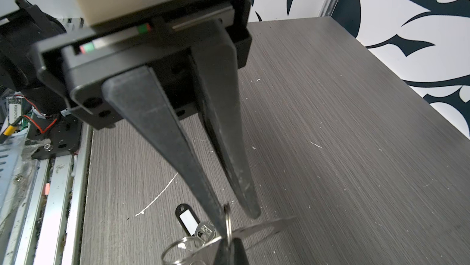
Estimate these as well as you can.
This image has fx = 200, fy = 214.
Identify whether the white label at x=186, y=216 is left or right of the gripper in the image.
(A) right (B) left
(B) left
how far do the fingers have to go forward to get to the white label at x=186, y=216
(A) 20 cm (B) 30 cm (C) 14 cm
(C) 14 cm
